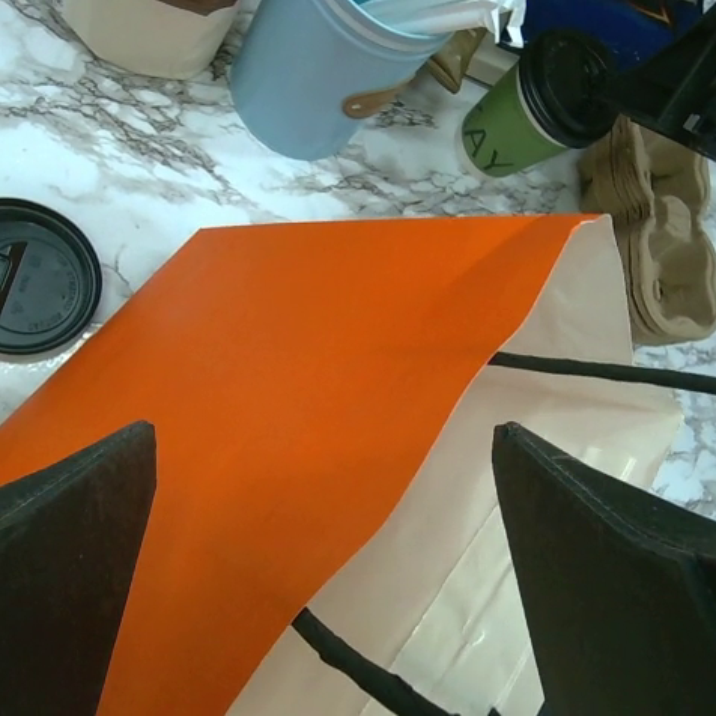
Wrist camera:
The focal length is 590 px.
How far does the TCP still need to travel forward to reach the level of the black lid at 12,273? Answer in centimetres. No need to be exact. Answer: 19 centimetres.
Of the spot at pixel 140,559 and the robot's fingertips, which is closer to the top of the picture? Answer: The robot's fingertips are closer to the top edge than the spot at pixel 140,559.
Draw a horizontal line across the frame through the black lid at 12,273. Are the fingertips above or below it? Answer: The fingertips appear below the black lid at 12,273 in the frame.
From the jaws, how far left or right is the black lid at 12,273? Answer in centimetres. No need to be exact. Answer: Estimate: 20 centimetres to the left.
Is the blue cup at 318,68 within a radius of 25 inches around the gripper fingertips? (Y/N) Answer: Y
